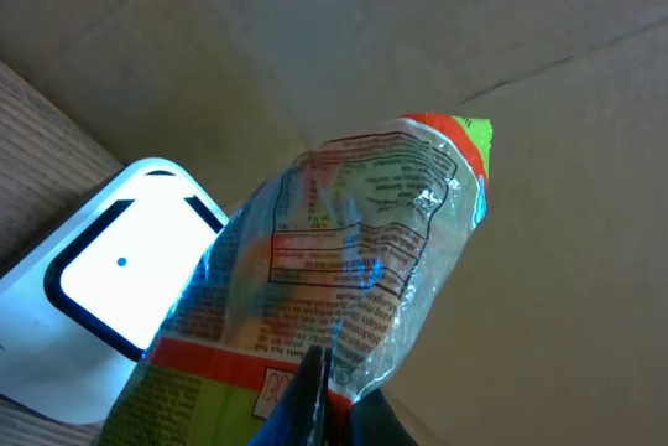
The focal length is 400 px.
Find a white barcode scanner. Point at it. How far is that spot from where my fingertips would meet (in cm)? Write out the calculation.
Where the fingertips would meet: pixel (332, 368), depth ≈ 9.5 cm
White barcode scanner: pixel (48, 338), depth ≈ 17.3 cm
Ahead = object depth - fingertip depth = 17.3 - 9.5 = 7.8 cm
Right of the fingertips ≈ -12.3 cm
Down from the fingertips ≈ 1.6 cm
Distance = sqrt(ahead^2 + right^2 + down^2) = sqrt(7.8^2 + (-12.3)^2 + 1.6^2) = 14.7 cm
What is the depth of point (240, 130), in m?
0.276
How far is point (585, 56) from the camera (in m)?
0.213
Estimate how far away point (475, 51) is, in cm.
21.9
